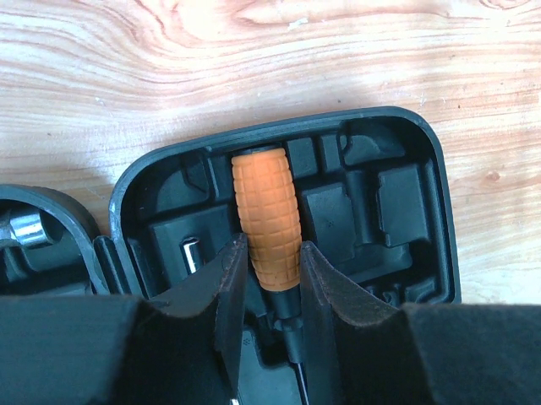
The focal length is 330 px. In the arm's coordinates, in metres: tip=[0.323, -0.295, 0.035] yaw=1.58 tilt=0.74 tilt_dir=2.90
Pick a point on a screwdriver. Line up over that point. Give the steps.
Screwdriver: at (269, 217)
Where the gripper would land: (274, 246)
Offset right in the image ≈ -0.005 m
Offset up in the image ≈ 0.015 m
Image right, in the arm's axes = (cos(yaw), sin(yaw)) = (cos(1.58), sin(1.58)) = (-0.009, 1.000)
Image up, in the arm's axes = (-sin(yaw), cos(yaw)) = (-1.000, -0.009)
Move = offset right · image right + offset up · image up = -0.005 · (-0.009, 1.000) + 0.015 · (-1.000, -0.009) = (-0.015, -0.005) m
Target = tip + move = (0.323, -0.295) + (-0.015, -0.005) = (0.308, -0.300) m
Distance to move = √((-0.015)² + (-0.005)²) = 0.016 m
Lined up to begin with (within 0.02 m)? 0.016 < 0.02, so yes
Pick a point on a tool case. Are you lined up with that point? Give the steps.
Tool case: at (367, 166)
Where the gripper would land: (274, 246)
Offset right in the image ≈ 0.044 m
Offset up in the image ≈ 0.036 m
Image right, in the arm's axes = (cos(yaw), sin(yaw)) = (cos(1.58), sin(1.58)) = (-0.009, 1.000)
Image up, in the arm's axes = (-sin(yaw), cos(yaw)) = (-1.000, -0.009)
Move = offset right · image right + offset up · image up = 0.044 · (-0.009, 1.000) + 0.036 · (-1.000, -0.009) = (-0.036, 0.044) m
Target = tip + move = (0.323, -0.295) + (-0.036, 0.044) = (0.287, -0.251) m
Distance to move = √((-0.036)² + 0.044²) = 0.057 m
Lined up (within 0.02 m)? 0.057 ≥ 0.02, so no
